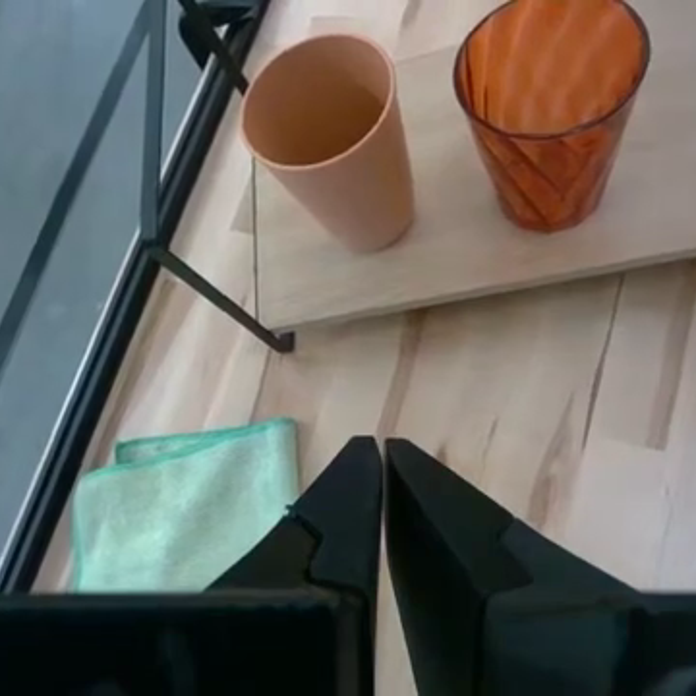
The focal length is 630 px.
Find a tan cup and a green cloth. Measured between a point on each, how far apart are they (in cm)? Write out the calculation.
Tan cup: at (323, 118), depth ≈ 37.3 cm
Green cloth: at (182, 505), depth ≈ 45.3 cm
Gap across the image ≈ 27.0 cm
Depth gap = 45.3 − 37.3 = 8.0 cm
Distance = √(gap across the image² + depth gap²) = √(27.0² + 8.0²) = 28.2 cm
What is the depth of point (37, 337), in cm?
176.4
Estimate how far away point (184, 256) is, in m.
0.539
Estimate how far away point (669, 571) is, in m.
0.353
